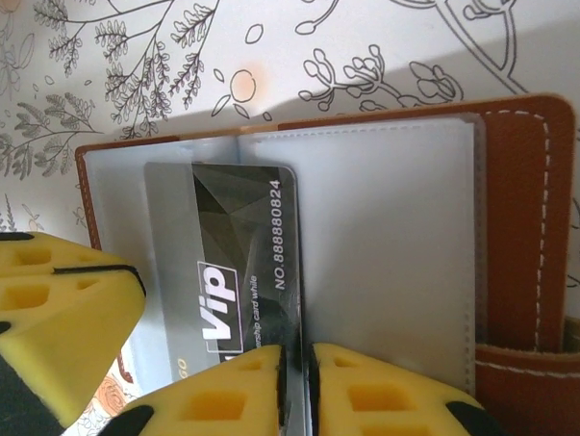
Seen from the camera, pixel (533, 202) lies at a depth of 6.4 cm.
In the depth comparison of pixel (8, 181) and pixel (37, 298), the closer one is pixel (37, 298).
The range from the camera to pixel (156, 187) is 11.2 cm.
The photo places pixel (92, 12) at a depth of 13.4 cm.
